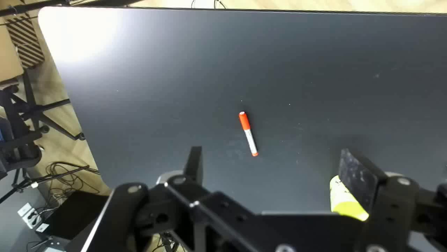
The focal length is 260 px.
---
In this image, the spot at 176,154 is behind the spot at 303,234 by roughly thirty inches.
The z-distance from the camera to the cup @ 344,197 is twenty-five inches.
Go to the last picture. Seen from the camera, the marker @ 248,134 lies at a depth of twenty-eight inches.
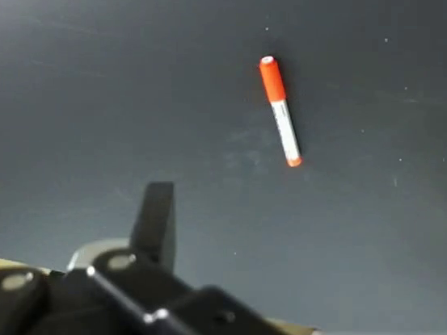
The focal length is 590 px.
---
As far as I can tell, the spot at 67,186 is thirty-four inches from the camera.
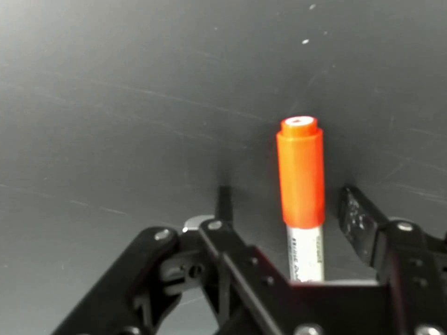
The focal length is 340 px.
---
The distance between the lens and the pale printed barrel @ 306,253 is six inches.
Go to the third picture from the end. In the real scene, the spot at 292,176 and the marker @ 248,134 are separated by eight inches, point to point.
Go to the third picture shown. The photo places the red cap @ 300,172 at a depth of six inches.
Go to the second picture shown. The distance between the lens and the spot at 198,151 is twenty-nine inches.
